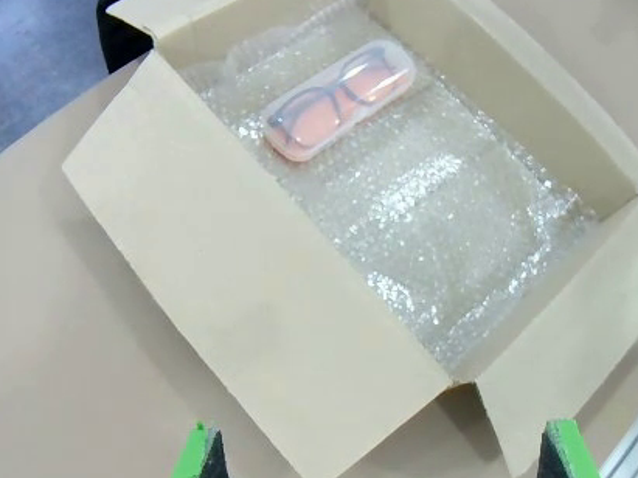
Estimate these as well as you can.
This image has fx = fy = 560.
> Checking: how far is the spot at pixel [289, 239] from the spot at pixel [249, 277]?
1. 8.6 cm 2. 3.9 cm 3. 18.7 cm 4. 1.8 cm
2.
> What's the range from the camera to the spot at pixel [249, 277]?
1. 19.5 cm 2. 159.3 cm 3. 79.1 cm 4. 39.3 cm
4.
> Is the camera more than 30 cm away from the spot at pixel [145, 441]?
1. Yes 2. No
1.
> How far is the spot at pixel [306, 171] from where the picture was taken?
1. 102.2 cm 2. 50.0 cm
2.
> what is distance of the spot at pixel [179, 391] to the camera
1. 93.8 cm 2. 42.6 cm 3. 28.7 cm 4. 63.2 cm
2.
